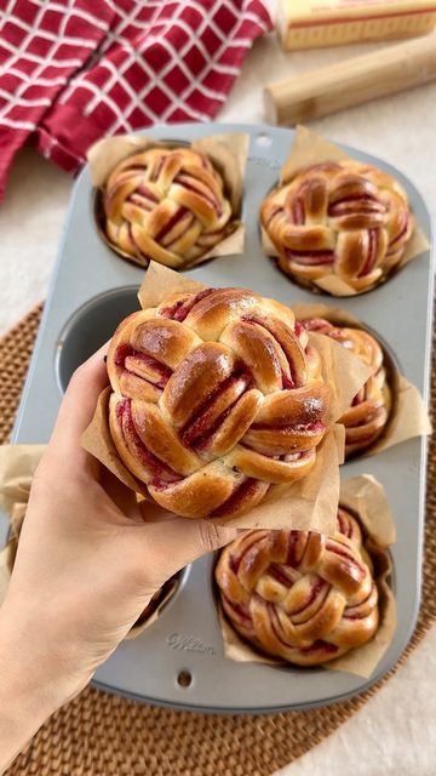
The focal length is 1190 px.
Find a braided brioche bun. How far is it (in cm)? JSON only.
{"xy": [214, 400], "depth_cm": 47.5}
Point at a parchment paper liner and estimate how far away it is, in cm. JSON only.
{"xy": [279, 497], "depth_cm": 50.9}
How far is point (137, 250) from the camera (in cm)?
70.2
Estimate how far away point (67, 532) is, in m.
0.538
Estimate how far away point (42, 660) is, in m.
0.538
